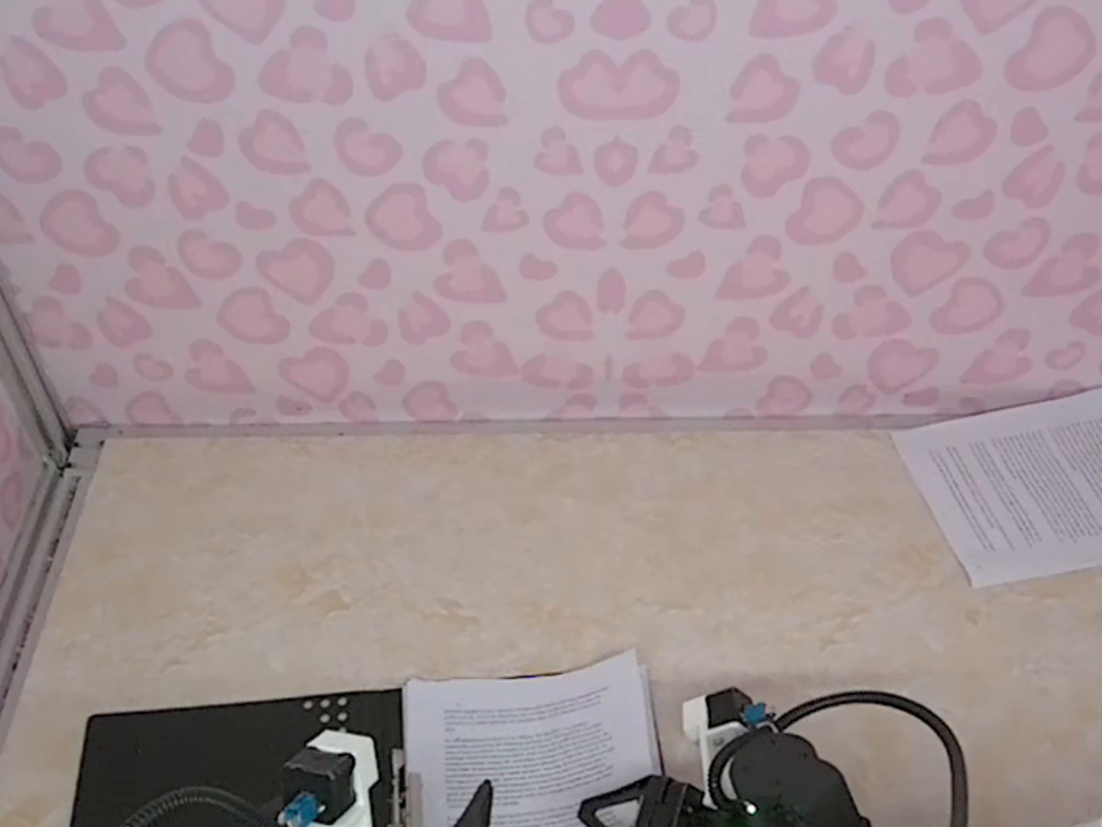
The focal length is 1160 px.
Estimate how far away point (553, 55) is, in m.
0.964
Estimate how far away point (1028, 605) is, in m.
1.088
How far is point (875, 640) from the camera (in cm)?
107.0
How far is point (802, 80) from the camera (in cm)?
98.7
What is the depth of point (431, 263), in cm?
111.9
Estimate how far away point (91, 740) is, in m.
0.998
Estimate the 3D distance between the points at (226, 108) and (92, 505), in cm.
43.2
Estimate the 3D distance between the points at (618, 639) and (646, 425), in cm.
28.3
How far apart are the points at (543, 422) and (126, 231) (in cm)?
45.6
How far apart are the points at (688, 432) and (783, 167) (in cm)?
29.8
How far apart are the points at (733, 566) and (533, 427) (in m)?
0.273
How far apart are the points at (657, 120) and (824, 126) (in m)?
0.146
